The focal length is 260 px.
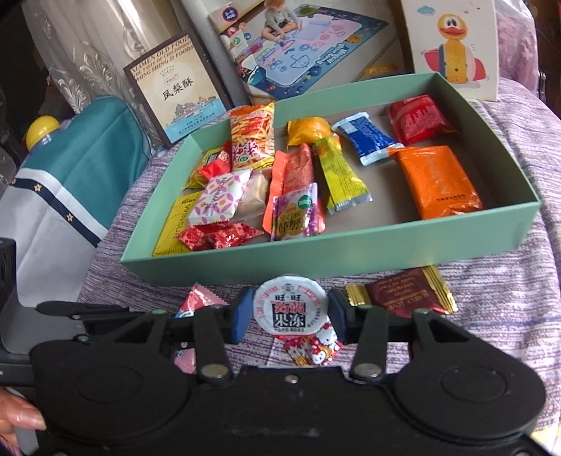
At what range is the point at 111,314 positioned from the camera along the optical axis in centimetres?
16.7

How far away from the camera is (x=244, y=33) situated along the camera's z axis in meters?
0.37

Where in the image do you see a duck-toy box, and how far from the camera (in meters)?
(452,42), 0.235 meters

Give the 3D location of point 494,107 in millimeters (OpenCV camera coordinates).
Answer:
(292, -177, 254)

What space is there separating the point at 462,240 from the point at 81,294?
52.9cm

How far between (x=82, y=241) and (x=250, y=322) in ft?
1.32

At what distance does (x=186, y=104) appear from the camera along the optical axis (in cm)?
47.1

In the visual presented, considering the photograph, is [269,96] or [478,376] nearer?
[478,376]

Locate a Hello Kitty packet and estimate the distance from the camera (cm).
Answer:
(315, 351), 16.7 cm

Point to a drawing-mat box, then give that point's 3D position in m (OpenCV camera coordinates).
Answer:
(301, 53), at (0.019, -0.314, 0.381)

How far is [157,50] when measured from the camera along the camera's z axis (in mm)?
384

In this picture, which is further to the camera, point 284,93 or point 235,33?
point 284,93

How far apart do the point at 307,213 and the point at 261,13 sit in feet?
1.25

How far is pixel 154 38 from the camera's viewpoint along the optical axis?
0.40 m

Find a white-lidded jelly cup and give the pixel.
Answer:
[290,308]

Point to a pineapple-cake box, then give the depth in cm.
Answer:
(183,101), 46.6 cm

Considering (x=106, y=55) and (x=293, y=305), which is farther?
(x=106, y=55)

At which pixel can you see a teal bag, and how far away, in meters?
[87,147], 0.388 meters

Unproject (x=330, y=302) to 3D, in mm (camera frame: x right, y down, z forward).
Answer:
(19, 33, 119)

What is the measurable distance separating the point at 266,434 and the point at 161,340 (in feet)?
0.15

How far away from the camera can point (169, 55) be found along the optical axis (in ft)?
1.31

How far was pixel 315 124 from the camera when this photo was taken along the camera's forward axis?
0.997 ft

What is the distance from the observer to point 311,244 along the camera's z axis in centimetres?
17.0
